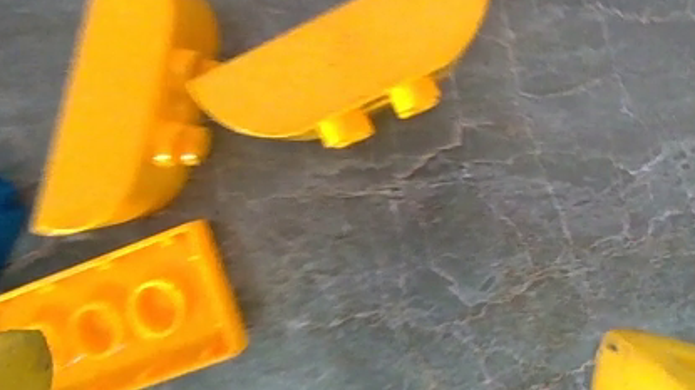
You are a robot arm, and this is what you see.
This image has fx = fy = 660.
fingers to the flat yellow plate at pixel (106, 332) how far
(a) 1.8 inches
(b) 3.2 inches
(c) 5.6 inches
Answer:
b
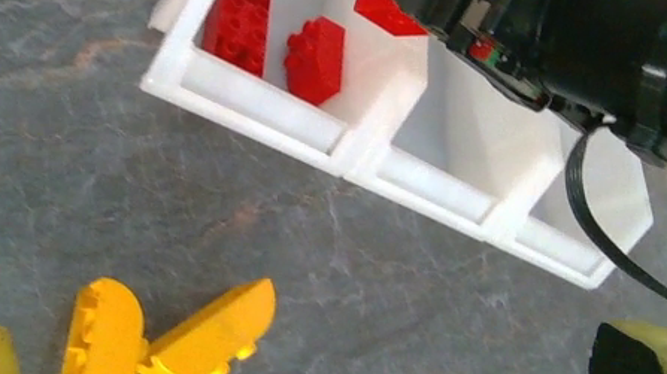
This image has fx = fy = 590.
fingers to the tray at pixel (272, 97) how far
(a) 8.1 inches
(b) 14.4 inches
Answer:
a
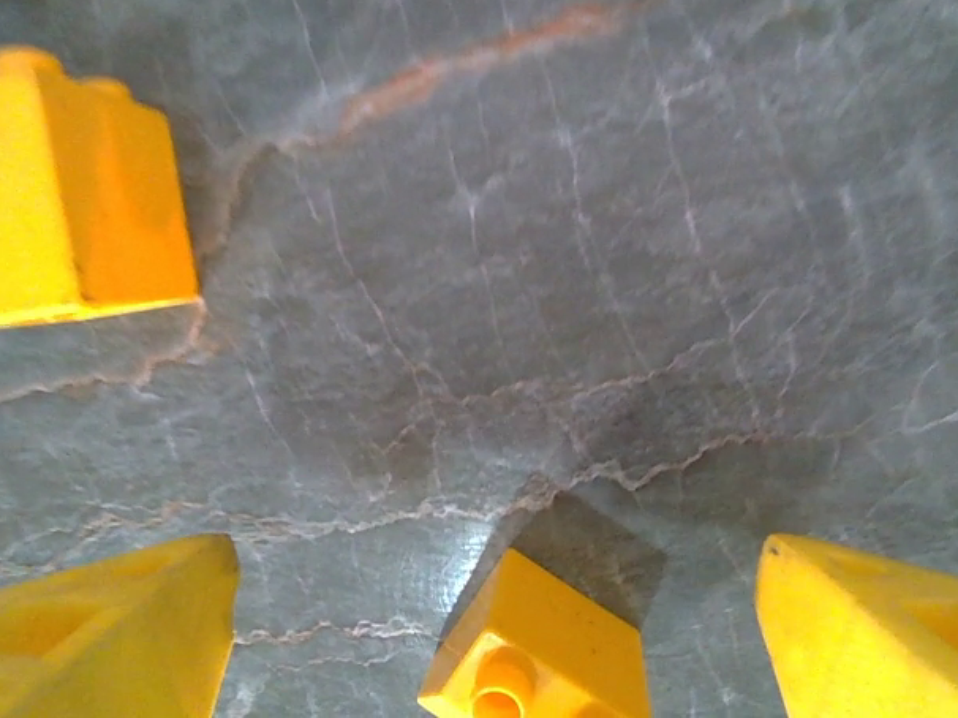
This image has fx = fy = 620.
fingers to the lone yellow brick how far
(a) 1.7 inches
(b) 0.9 inches
(c) 3.5 inches
Answer:
b
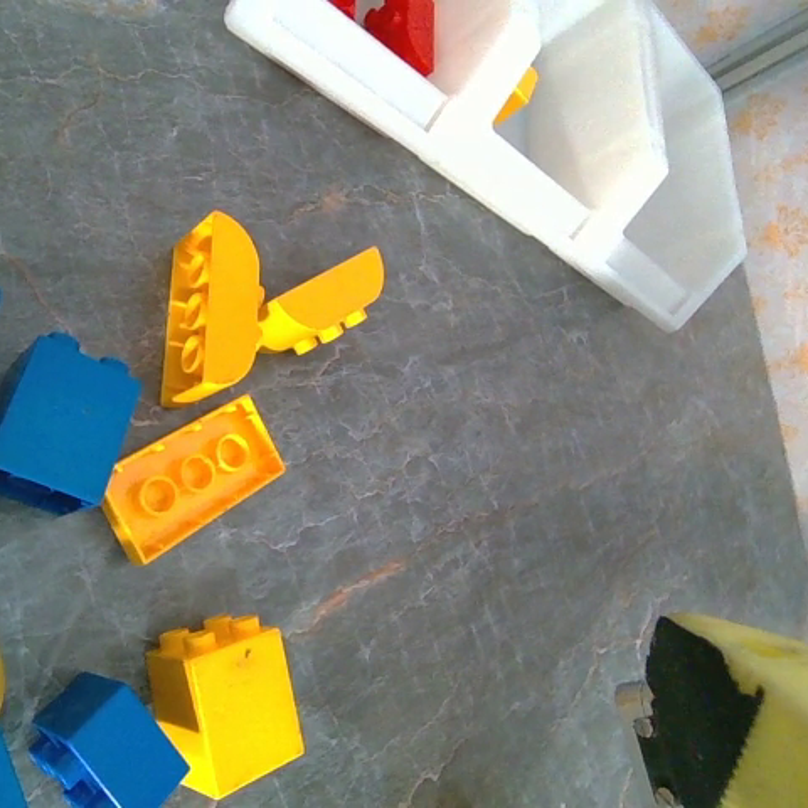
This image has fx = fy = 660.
fingers to the glossy yellow cube at pixel (223, 704) how far
(a) 9.3 inches
(b) 2.0 inches
(c) 4.4 inches
(d) 1.0 inches
Answer:
c
